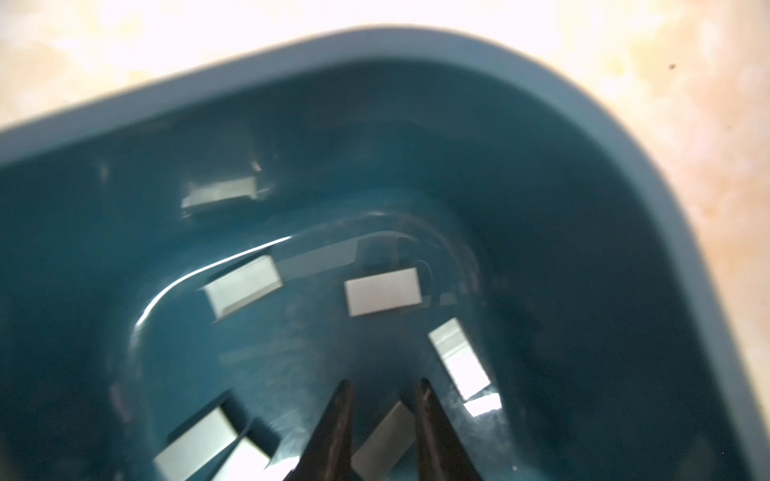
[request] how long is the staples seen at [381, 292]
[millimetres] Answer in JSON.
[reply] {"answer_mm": 27}
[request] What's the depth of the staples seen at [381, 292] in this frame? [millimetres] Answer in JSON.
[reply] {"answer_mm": 99}
